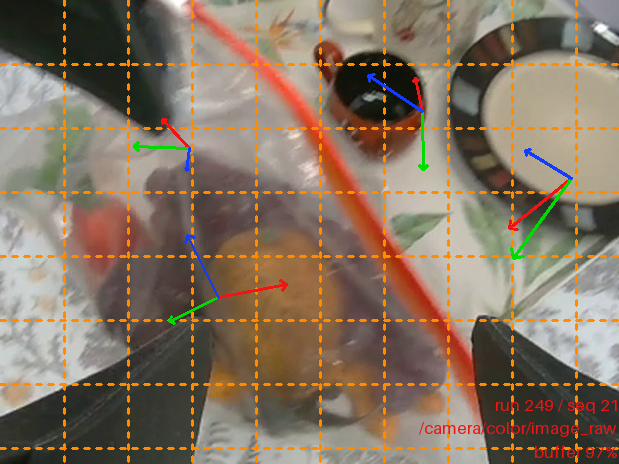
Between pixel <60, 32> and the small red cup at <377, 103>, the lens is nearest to pixel <60, 32>.
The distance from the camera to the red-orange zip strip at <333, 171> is 19.8 cm.
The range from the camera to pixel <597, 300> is 47.5 cm.
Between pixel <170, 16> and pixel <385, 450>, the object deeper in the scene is pixel <385, 450>.
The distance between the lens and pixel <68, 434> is 7.9 cm.
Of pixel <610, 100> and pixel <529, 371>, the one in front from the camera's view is pixel <529, 371>.
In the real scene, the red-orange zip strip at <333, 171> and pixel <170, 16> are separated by 6.7 cm, point to point.
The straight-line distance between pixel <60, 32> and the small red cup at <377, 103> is 36.5 cm.
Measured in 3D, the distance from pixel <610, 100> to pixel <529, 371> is 51.5 cm.
